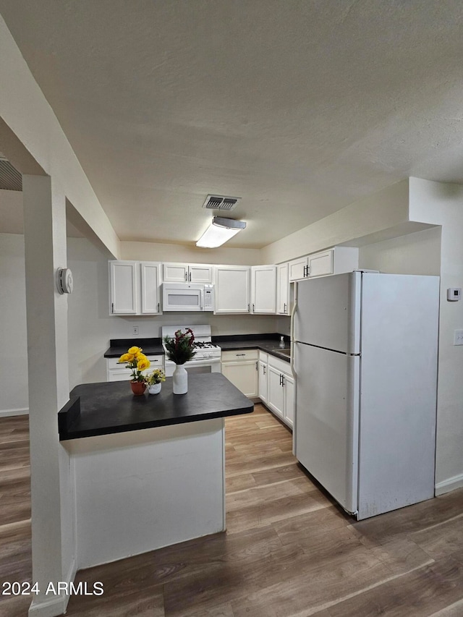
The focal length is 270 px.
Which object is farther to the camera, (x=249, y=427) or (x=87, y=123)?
(x=249, y=427)

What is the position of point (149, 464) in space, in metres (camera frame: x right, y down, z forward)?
(-0.51, 0.97, 1.65)

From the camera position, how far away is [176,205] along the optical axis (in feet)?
8.32

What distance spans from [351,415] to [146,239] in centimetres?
341

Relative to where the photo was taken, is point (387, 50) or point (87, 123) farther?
point (87, 123)

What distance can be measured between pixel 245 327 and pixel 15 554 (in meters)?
3.52

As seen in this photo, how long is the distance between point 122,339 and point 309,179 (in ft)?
10.7

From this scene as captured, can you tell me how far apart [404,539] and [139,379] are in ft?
6.80

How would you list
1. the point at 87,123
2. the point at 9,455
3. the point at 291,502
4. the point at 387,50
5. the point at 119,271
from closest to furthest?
the point at 387,50 < the point at 87,123 < the point at 291,502 < the point at 9,455 < the point at 119,271

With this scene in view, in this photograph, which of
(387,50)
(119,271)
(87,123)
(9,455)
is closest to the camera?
(387,50)

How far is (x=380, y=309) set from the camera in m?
1.92

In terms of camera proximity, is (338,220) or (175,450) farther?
(338,220)

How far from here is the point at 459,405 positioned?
224cm

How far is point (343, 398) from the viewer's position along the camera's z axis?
1.93 metres

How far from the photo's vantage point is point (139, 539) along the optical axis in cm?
164

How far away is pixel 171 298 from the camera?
3748mm

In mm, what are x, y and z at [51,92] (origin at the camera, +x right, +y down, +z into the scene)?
(-792, -950, 1174)

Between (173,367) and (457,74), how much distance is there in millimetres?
3455

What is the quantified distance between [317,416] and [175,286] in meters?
2.46

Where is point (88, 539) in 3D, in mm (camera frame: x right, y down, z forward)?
(-832, 1344, 1551)

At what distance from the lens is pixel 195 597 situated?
1398 millimetres

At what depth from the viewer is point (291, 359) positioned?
268 centimetres

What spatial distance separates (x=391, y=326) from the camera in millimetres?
1950
